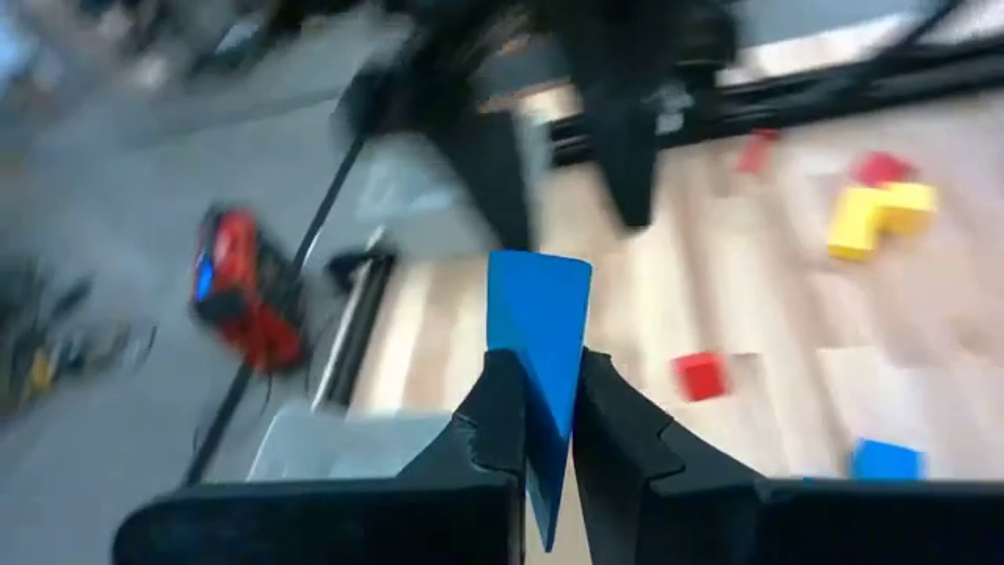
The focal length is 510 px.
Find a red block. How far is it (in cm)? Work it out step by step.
Pixel: (698, 368)
Edge pixels: (695, 353), (706, 397)
Apparent size = sqrt((706 - 695)**2 + (397 - 353)**2) = 45 px
Physical size ~ 3.5 cm
Distance = focal length * physical size / apparent size = 510 * 3.5 / 45 = 39.7 cm
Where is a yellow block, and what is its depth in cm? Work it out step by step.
Pixel: (912, 204)
Edge pixels: (909, 184), (909, 233)
Apparent size = 233 - 184 = 49 px
Physical size ~ 4.0 cm
Distance = focal length * physical size / apparent size = 510 * 4.0 / 49 = 41.6 cm
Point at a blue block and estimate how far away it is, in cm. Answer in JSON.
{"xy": [883, 460], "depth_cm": 30.2}
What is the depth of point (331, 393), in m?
0.48
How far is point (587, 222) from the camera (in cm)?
54.6
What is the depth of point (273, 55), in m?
3.89
